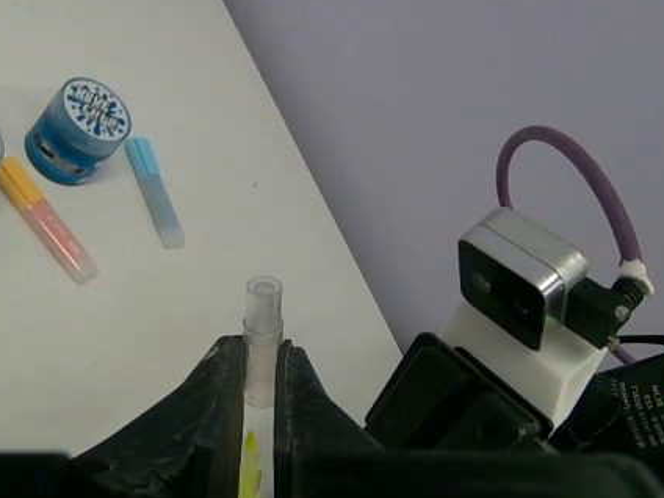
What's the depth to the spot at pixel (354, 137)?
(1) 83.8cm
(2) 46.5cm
(1) 83.8cm
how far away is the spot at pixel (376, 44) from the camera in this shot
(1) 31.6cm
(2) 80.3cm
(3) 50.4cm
(2) 80.3cm
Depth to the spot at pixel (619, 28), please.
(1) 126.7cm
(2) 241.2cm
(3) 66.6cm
(3) 66.6cm
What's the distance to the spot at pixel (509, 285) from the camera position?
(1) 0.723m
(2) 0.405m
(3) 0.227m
(3) 0.227m
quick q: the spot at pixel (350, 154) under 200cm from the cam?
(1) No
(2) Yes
(2) Yes
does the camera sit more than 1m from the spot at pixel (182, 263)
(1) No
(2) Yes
(1) No
